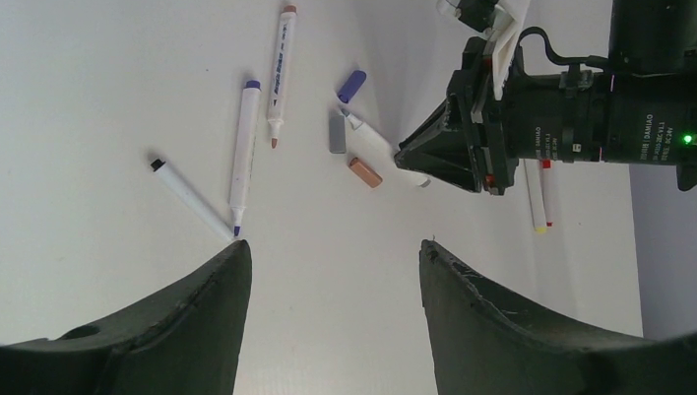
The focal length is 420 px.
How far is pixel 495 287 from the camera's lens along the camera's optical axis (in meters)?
0.101

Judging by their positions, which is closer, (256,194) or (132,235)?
(132,235)

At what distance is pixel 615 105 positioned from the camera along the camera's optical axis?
0.800ft

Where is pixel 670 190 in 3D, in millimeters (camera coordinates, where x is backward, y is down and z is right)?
(-670, -11, 507)

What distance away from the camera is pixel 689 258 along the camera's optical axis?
0.660m

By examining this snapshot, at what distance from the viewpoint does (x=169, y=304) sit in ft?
0.289

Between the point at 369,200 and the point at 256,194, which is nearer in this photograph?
the point at 256,194

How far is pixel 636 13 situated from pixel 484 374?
22.0 cm

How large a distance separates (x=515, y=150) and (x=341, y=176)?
136mm

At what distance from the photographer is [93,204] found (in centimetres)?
24.9

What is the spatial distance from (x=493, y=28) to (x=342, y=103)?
0.484 ft

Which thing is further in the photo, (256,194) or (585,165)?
(585,165)

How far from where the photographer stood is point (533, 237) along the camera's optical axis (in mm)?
508

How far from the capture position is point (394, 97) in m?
0.393

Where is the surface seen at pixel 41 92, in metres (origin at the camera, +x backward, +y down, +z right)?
(-0.237, -0.061, -0.176)

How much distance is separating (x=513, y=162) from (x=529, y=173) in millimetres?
223

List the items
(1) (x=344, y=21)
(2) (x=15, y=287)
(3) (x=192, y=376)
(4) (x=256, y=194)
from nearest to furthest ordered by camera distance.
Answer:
1. (3) (x=192, y=376)
2. (2) (x=15, y=287)
3. (4) (x=256, y=194)
4. (1) (x=344, y=21)

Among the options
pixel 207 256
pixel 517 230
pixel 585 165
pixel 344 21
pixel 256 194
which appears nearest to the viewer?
pixel 207 256

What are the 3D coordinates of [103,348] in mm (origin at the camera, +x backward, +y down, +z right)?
(-57, 21, -33)

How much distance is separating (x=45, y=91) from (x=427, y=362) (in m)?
0.368

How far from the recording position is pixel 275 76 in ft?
1.044

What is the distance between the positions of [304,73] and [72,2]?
15.9 cm

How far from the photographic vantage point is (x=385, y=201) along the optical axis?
14.95 inches
